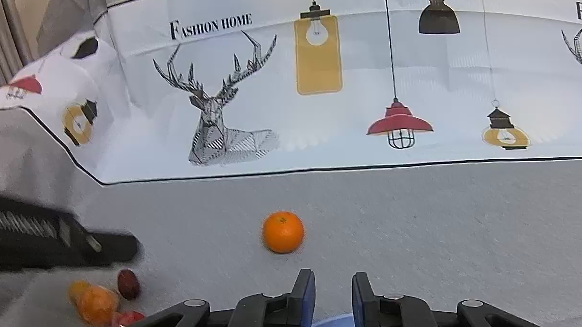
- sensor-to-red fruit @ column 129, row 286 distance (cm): 28.3
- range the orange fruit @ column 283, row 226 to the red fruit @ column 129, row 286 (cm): 15.8
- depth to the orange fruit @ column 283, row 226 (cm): 31.6
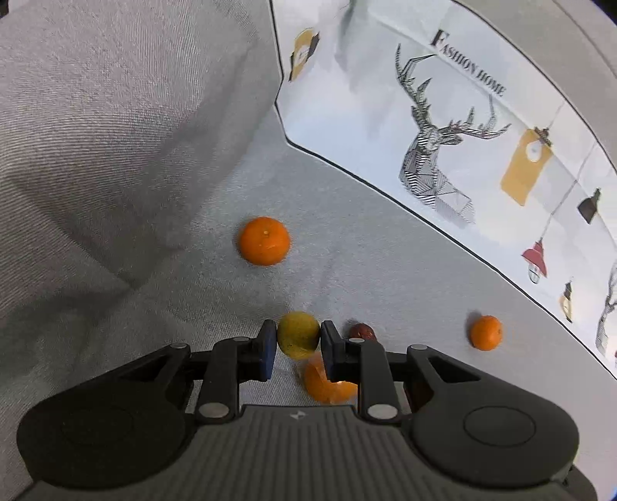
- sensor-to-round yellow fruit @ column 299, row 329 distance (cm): 14.0
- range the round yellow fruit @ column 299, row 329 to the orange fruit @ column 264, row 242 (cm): 8.4
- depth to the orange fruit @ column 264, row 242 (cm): 20.6
